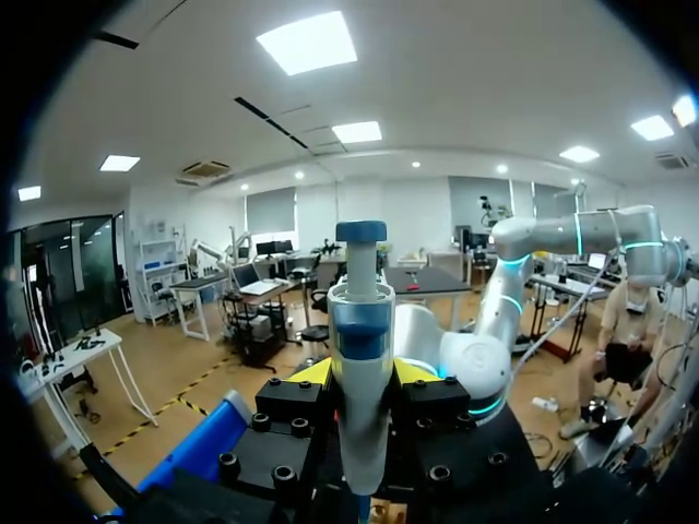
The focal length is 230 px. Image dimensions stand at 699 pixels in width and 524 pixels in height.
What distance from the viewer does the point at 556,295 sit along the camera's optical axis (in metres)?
3.015

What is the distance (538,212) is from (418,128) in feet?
13.852

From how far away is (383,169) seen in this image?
177.15 inches

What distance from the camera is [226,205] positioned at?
5185mm

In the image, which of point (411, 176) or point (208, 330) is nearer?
point (208, 330)

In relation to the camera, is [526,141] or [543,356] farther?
[526,141]

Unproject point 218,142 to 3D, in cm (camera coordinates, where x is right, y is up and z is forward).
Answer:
(-185.6, 171.4, 226.2)

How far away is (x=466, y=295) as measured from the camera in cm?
408.3

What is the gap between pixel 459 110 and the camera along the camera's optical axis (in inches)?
78.15

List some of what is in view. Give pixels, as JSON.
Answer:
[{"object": "pipette", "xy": [360, 349]}]

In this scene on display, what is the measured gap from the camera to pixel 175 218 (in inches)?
140.01

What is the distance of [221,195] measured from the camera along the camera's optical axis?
4879 mm

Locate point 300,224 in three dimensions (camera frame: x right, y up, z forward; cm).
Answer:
(-149.3, 121.9, 558.4)

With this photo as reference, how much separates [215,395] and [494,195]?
626.7 centimetres

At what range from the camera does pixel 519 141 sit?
96.91 inches

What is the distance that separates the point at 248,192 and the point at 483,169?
219.79 inches

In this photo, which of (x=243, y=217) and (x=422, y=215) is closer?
(x=422, y=215)

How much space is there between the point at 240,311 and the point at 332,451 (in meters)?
2.737
